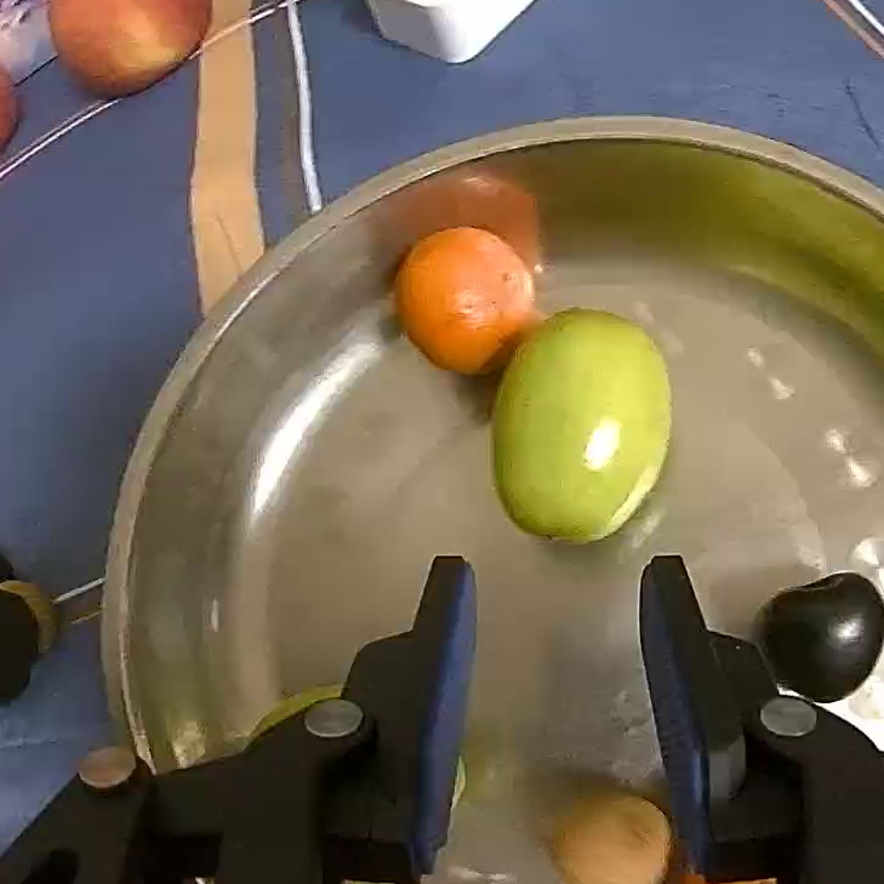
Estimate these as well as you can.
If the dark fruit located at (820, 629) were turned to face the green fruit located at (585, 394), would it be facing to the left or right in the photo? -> left
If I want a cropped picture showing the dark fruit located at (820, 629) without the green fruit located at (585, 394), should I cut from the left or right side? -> left
